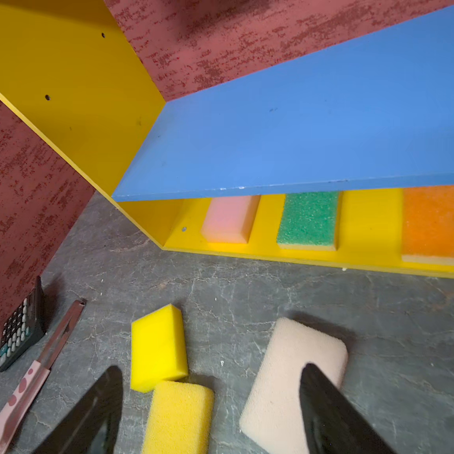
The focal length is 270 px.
Which is farther from the tips of the gripper's fingers, the white sponge located at (299,345) or the pink sponge located at (230,214)?

The pink sponge

Image-frame direction for moving the yellow sponge located at (176,441) into line with the gripper: left or right?

Right

In terms of the image's left and right, which way does the orange sponge located at (449,214) go to reach the white sponge located at (299,345)?

Left

Which way along the image's horizontal axis does the orange sponge located at (449,214) need to go to meet the green sponge located at (310,214)? Reply with left or right.

Left

Assuming the white sponge located at (299,345) stays put, should the orange sponge located at (449,214) be carried down or up in the picture to reach it?

Down

Assuming the yellow sponge located at (176,441) stays put, should the orange sponge located at (449,214) be carried down or up in the picture to reach it?

Down

On screen, must the green sponge located at (310,214) move down or up to reach the white sponge located at (299,345)?

Down

